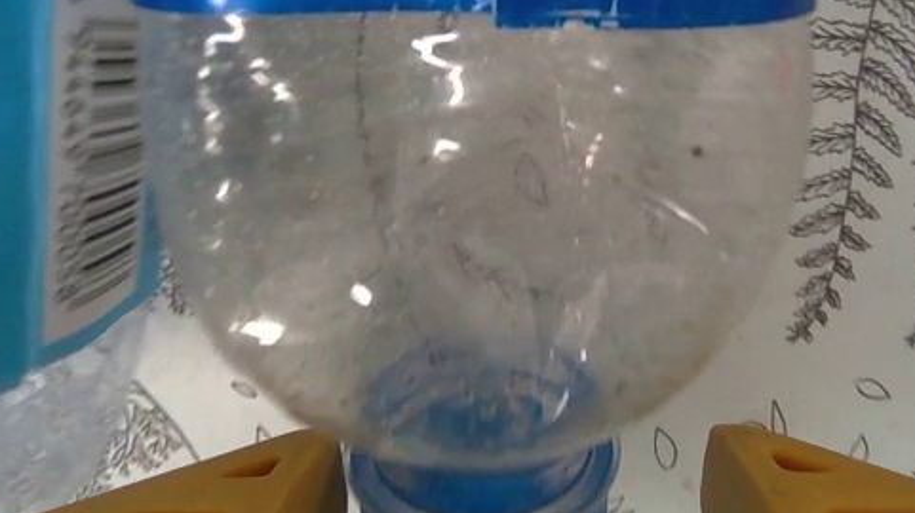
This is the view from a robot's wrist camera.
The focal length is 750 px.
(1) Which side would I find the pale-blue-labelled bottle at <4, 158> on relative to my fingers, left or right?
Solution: The answer is left.
